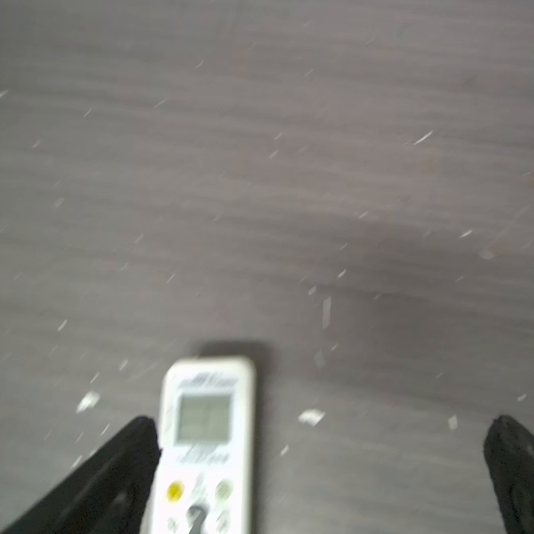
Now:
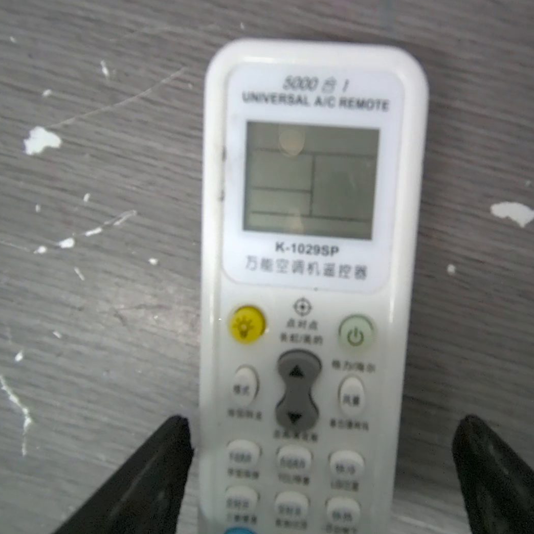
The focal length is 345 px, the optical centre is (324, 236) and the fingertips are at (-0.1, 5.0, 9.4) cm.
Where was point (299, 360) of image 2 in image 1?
[197, 508]
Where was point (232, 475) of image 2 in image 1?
out of view
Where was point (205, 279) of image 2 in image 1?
[158, 469]
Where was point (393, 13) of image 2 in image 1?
[250, 330]
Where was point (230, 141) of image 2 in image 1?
[173, 403]
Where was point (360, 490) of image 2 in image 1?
out of view
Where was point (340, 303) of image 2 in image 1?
[216, 475]
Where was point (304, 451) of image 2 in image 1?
out of view
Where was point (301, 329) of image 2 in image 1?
[199, 491]
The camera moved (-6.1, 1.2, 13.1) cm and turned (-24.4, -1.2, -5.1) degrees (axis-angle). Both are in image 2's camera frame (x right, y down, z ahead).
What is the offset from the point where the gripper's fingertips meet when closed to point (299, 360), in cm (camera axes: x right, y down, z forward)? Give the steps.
In image 1: (197, 508)
Lens distortion: small
Corrected for the turn = (197, 508) rotated by (24.4, 1.2, 5.1) degrees = (215, 311)
Parallax in x = 215 − 299 = -84 px
Pixels from centre = 215 − 324 = -109 px
Depth = (focal length × move right − pixels from centre × move ahead) ÷ parallax = (345 × (-6.1) − (-109) × 13.1) ÷ (-84) = (-2104.5 − (-1427.9)) ÷ (-84) = -676.6 ÷ (-84) = 8.1 cm
Right of the camera ≈ -0.6 cm
Down from the camera ≈ 2.7 cm
From the fingertips = (right, down, depth) − fingertips = (-0.6, 2.7, 8.1) − (-0.1, 5.0, 9.4) = (-0.5, -2.3, -1.3) cm
Would closing now pinch that exact spot? no
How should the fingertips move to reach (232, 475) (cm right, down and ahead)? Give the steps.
In image 1: out of view, so can't triangulate
Estimated depth ≈ 8.4 cm
Right of the camera ≈ -2.2 cm
Down from the camera ≈ 5.5 cm
From the fingertips = (right, down, depth) − fingertips = (-2.2, 5.5, 8.4) − (-0.1, 5.0, 9.4) = (-2.1, 0.5, -1.0) cm
Would closing now pinch that exact spot? maybe
